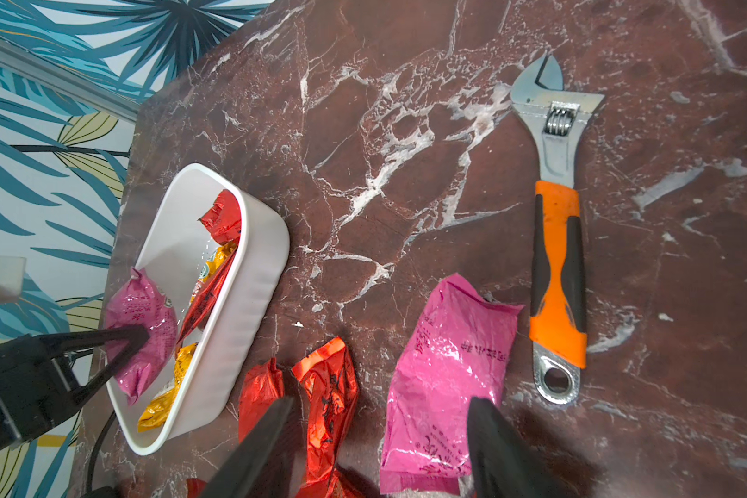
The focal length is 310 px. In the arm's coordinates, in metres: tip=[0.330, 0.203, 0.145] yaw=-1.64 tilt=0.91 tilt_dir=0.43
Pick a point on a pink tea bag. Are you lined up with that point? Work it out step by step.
Pink tea bag: at (453, 360)
Where the gripper would land if lowered vertically: (469, 381)
Offset right in the picture ~ -0.008 m
Offset up in the picture ~ 0.010 m
Picture right, in the arm's axes = (cos(yaw), sin(yaw)) = (cos(-1.64), sin(-1.64)) = (-0.069, -0.998)
Picture up, in the arm's axes = (-sin(yaw), cos(yaw)) = (0.998, -0.069)
Move = offset right * picture right + offset up * picture up = -0.008 * (-0.069, -0.998) + 0.010 * (0.998, -0.069) = (0.011, 0.007) m
Target = tip + move = (0.330, 0.203) + (0.011, 0.007) = (0.341, 0.210) m
Distance to move = sqrt(0.011**2 + 0.007**2) = 0.013 m
Lined up (within 0.02 m)? 0.013 < 0.02, so yes
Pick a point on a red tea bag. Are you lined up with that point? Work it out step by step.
Red tea bag: at (323, 371)
Where the gripper would land if lowered vertically: (469, 381)
Offset right in the picture ~ -0.124 m
Offset up in the picture ~ -0.004 m
Picture right, in the arm's axes = (cos(yaw), sin(yaw)) = (cos(-1.64), sin(-1.64)) = (-0.069, -0.998)
Picture up, in the arm's axes = (-sin(yaw), cos(yaw)) = (0.998, -0.069)
Move = offset right * picture right + offset up * picture up = -0.124 * (-0.069, -0.998) + (-0.004) * (0.998, -0.069) = (0.005, 0.124) m
Target = tip + move = (0.330, 0.203) + (0.005, 0.124) = (0.335, 0.327) m
Distance to move = sqrt(0.005**2 + 0.124**2) = 0.124 m
Lined up (within 0.02 m)? 0.124 >= 0.02, so no
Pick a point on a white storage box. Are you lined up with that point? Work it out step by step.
White storage box: at (178, 246)
Where the gripper would land if lowered vertically: (469, 381)
Offset right in the picture ~ -0.339 m
Offset up in the picture ~ 0.116 m
Picture right, in the arm's axes = (cos(yaw), sin(yaw)) = (cos(-1.64), sin(-1.64)) = (-0.069, -0.998)
Picture up, in the arm's axes = (-sin(yaw), cos(yaw)) = (0.998, -0.069)
Move = offset right * picture right + offset up * picture up = -0.339 * (-0.069, -0.998) + 0.116 * (0.998, -0.069) = (0.139, 0.330) m
Target = tip + move = (0.330, 0.203) + (0.139, 0.330) = (0.469, 0.533) m
Distance to move = sqrt(0.139**2 + 0.330**2) = 0.358 m
Lined up (within 0.02 m)? 0.358 >= 0.02, so no
